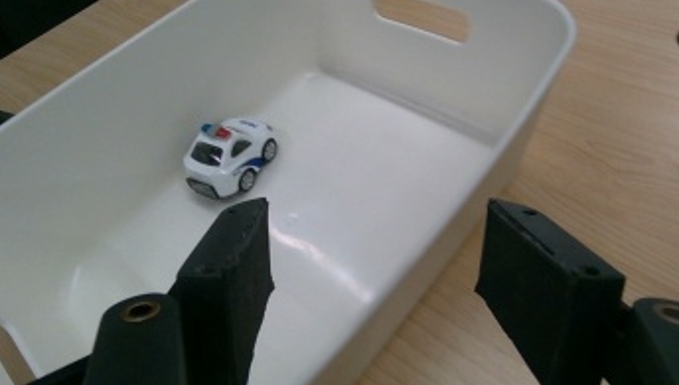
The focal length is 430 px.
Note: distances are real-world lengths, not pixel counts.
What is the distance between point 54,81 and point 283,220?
0.296 m

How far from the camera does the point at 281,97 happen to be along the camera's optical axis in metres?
0.331

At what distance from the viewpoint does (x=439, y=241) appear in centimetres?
18.1

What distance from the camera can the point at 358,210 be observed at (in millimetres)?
264

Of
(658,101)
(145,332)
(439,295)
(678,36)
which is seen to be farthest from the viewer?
(678,36)

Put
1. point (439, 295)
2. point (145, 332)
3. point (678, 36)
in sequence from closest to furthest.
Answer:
point (145, 332)
point (439, 295)
point (678, 36)

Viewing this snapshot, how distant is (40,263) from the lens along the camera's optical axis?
24.5 centimetres

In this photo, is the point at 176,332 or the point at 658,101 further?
the point at 658,101

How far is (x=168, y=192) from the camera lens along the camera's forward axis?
0.958 feet

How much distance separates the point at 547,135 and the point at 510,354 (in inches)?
5.74

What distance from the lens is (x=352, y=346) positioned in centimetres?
16.1

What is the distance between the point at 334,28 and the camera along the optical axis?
0.315m

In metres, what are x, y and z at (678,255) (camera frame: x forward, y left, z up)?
(0.217, -0.173, -0.032)

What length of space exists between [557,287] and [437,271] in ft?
0.494

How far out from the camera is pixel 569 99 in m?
0.291

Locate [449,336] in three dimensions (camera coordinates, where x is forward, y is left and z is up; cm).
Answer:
(21.1, -5.5, -7.2)

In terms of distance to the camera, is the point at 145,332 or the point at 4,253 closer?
the point at 145,332

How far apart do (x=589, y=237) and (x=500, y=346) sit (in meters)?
0.080

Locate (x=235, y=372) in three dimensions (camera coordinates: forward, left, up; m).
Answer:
(0.072, 0.018, -0.031)

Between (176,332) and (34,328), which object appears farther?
(34,328)

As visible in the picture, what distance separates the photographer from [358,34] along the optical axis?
306mm

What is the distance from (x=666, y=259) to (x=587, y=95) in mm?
124

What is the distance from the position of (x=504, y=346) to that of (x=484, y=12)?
0.174 metres
